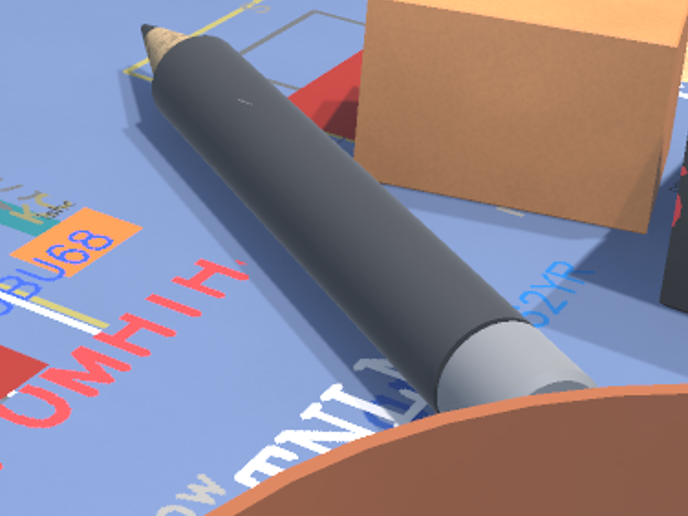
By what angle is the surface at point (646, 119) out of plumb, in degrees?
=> 0
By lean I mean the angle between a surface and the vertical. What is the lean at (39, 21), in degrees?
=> 90
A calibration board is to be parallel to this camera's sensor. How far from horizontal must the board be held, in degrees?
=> 61
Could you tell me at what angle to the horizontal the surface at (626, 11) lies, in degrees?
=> 0
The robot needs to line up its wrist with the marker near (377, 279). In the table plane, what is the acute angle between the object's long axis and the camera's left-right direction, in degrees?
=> 63
